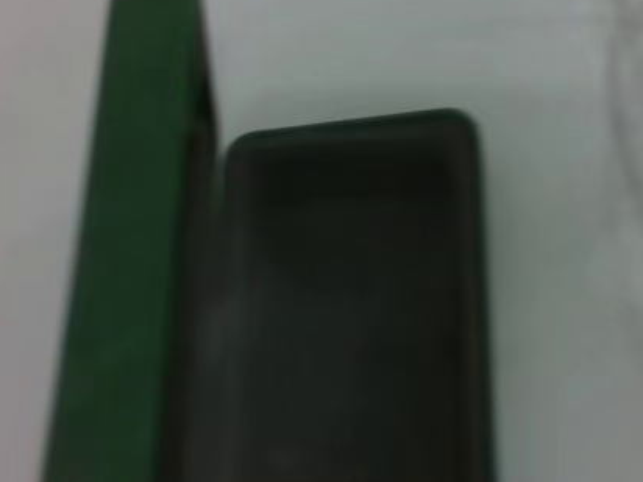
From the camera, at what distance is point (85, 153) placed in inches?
10.73

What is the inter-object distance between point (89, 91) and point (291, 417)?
0.119 metres

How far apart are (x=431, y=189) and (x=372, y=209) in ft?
0.051

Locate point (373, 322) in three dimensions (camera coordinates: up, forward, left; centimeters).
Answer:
(-1.9, 22.6, -1.2)

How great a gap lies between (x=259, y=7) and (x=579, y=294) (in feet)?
0.412

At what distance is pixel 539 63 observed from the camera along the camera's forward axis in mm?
246

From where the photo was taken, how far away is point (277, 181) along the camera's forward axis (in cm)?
24.7

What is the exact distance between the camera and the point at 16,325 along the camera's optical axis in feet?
0.824

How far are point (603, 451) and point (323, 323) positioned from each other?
0.230ft

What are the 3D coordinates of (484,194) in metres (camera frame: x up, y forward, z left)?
(0.012, 0.234, -0.040)

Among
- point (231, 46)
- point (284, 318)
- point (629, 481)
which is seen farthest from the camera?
point (231, 46)

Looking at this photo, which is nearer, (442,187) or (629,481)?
(629,481)

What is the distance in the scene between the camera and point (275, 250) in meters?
0.240

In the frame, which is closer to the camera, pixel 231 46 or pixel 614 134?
pixel 614 134

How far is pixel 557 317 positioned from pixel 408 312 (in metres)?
0.035

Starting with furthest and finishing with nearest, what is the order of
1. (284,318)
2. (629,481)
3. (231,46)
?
(231,46) → (284,318) → (629,481)

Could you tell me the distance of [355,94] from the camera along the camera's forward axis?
10.07 inches

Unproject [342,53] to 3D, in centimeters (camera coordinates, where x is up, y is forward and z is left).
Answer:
(5.2, 26.2, -0.6)

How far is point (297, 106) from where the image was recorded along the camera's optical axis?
10.19 inches

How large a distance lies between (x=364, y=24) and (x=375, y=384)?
0.104m

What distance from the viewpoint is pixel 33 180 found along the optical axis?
0.270 metres

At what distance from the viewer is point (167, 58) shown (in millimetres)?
176
